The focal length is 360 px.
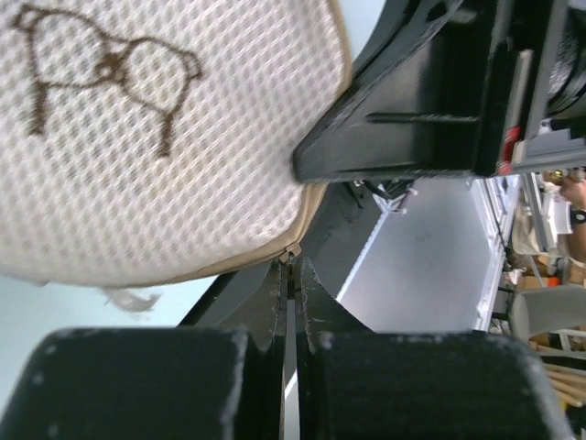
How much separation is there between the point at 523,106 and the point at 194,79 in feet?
0.432

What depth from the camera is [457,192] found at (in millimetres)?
682

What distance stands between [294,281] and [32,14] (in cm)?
10.8

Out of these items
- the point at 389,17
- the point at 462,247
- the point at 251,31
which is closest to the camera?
the point at 251,31

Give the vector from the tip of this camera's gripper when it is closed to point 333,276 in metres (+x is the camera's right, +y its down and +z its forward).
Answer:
(0.043, 0.042, 0.248)

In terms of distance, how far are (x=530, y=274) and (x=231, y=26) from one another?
4506mm

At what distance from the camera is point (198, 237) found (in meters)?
0.131

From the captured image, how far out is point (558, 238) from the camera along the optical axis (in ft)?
4.244

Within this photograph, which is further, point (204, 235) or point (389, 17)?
point (389, 17)

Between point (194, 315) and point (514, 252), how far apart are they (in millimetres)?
1583

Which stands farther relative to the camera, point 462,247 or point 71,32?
point 462,247

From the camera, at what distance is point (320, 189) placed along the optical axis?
14.7 cm

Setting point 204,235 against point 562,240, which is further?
point 562,240

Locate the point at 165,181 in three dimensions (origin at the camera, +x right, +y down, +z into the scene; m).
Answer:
(-0.045, -0.014, 0.124)

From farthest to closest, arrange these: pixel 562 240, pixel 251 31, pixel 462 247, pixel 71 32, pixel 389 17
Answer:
pixel 562 240 > pixel 462 247 > pixel 389 17 > pixel 251 31 > pixel 71 32

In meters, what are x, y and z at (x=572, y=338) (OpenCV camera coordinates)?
(2.856, 1.194, 3.658)

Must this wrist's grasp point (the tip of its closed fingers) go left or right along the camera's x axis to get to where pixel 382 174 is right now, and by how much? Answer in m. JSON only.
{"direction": "right", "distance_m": 0.038}

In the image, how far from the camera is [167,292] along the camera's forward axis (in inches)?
10.29

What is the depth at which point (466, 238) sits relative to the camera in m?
0.710

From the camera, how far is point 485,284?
2.572ft

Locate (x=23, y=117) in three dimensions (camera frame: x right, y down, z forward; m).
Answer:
(-0.080, -0.031, 0.104)

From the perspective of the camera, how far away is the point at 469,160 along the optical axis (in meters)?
0.154

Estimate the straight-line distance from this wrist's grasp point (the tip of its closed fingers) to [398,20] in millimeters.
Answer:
114

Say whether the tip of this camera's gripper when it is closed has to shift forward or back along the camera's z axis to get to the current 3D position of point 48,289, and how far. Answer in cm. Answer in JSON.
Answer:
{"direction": "forward", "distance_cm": 5.9}

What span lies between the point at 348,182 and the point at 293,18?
298 millimetres

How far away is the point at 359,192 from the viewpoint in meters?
0.438

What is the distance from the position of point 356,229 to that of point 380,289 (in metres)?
0.092
